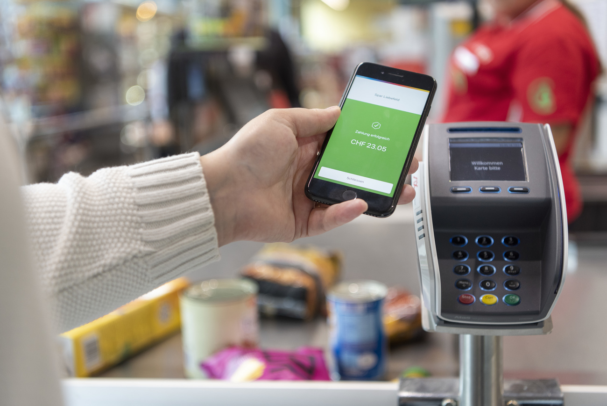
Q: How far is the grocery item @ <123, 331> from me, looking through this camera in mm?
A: roughly 881 mm
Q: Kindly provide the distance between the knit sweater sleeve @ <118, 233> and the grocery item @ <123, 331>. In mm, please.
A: roughly 288 mm
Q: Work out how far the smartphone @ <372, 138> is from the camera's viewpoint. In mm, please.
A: roughly 696 mm
